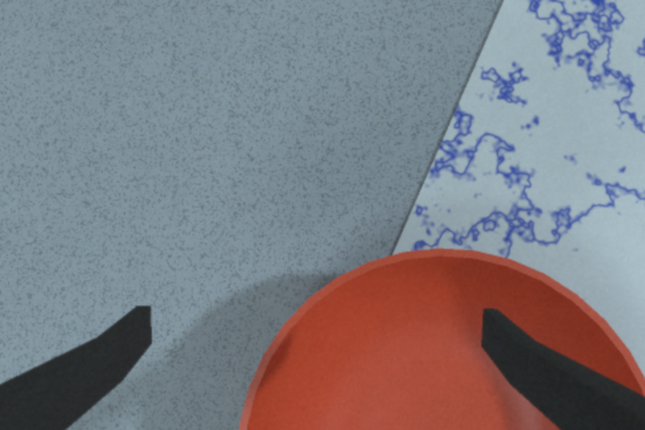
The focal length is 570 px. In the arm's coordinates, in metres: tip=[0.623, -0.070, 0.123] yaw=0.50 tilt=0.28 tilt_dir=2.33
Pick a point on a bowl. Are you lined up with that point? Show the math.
Bowl: pixel (420, 375)
Where the gripper would land: (329, 313)
Gap right in the picture ≈ 0.039 m
Gap up in the picture ≈ -0.027 m
Picture right, in the arm's axes = (cos(yaw), sin(yaw)) = (cos(0.50), sin(0.50)) = (0.878, 0.479)
Picture up, in the arm's axes = (-sin(yaw), cos(yaw)) = (-0.479, 0.878)
Move = gap right · picture right + gap up · picture up = 0.039 · (0.878, 0.479) + (-0.027) · (-0.479, 0.878) = (0.047, -0.005) m
Target = tip + move = (0.623, -0.070) + (0.047, -0.005) = (0.670, -0.075) m
Length of the move = √(0.047² + (-0.005)²) = 0.047 m
Lined up (within 0.02 m)? 0.047 ≥ 0.02, so no
